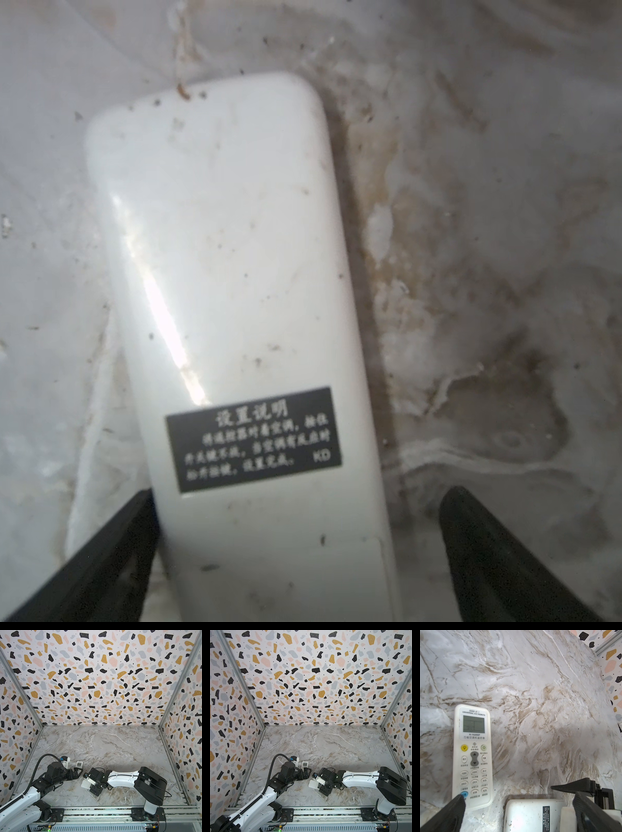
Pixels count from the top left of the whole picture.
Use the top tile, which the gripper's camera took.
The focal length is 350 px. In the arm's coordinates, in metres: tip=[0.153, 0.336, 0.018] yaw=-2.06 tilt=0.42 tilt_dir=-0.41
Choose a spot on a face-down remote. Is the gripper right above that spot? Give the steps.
Face-down remote: pixel (237, 301)
Spot straight below the gripper: (296, 508)
Gap right in the image ≈ -0.012 m
Gap up in the image ≈ 0.052 m
Image right, in the arm's axes = (cos(yaw), sin(yaw)) = (cos(-2.06), sin(-2.06)) = (-0.470, -0.883)
Image up, in the arm's axes = (-sin(yaw), cos(yaw)) = (0.883, -0.470)
Move = gap right × image right + gap up × image up = -0.012 × (-0.470, -0.883) + 0.052 × (0.883, -0.470) = (0.052, -0.014) m
Target = tip + move = (0.153, 0.336) + (0.052, -0.014) = (0.205, 0.322) m
Distance to move = √(0.052² + (-0.014)²) = 0.054 m
Lined up (within 0.02 m)? 0.054 ≥ 0.02, so no
